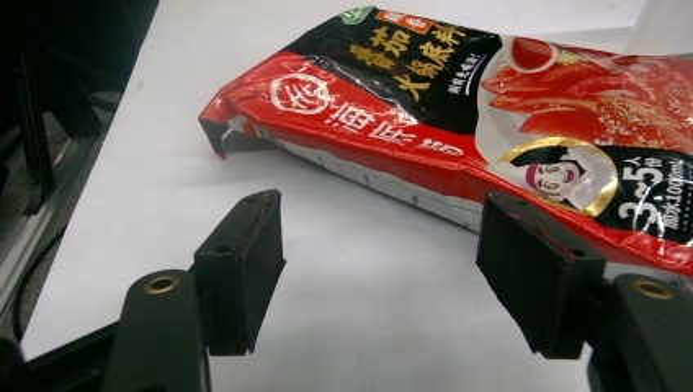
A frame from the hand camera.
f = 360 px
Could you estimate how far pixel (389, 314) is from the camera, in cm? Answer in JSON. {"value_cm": 12.2}
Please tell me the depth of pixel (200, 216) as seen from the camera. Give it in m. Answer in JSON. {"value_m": 0.152}
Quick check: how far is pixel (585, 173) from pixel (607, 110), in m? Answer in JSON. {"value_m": 0.034}
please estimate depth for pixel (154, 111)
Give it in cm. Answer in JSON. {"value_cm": 20.4}
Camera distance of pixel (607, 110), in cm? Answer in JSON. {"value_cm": 13.4}
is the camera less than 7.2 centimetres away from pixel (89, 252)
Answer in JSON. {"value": false}
